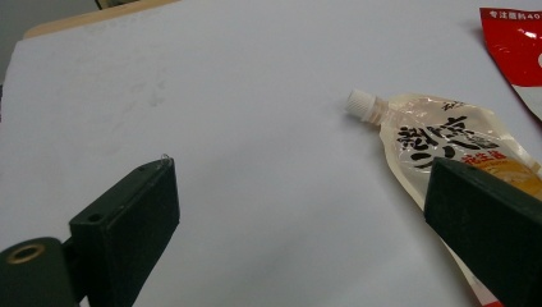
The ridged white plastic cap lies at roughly 19.4 centimetres from the camera.
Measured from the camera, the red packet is 26.2 centimetres away.
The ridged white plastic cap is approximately 1.7 centimetres in width.
